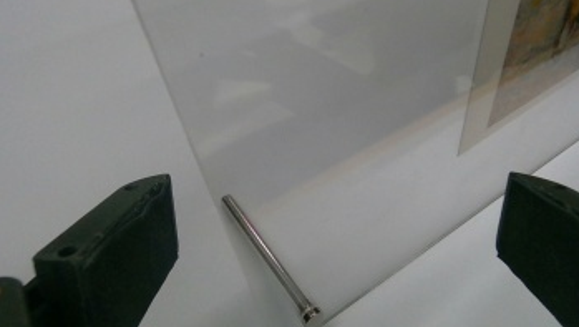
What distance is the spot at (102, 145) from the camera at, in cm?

18.6 centimeters.

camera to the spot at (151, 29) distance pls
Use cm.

23.9 centimeters.

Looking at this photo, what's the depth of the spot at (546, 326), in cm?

12.9 centimeters.

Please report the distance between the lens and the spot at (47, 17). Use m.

0.257 meters.

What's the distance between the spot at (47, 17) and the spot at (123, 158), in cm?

15.3 centimeters.

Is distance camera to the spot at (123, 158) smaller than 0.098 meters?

No.

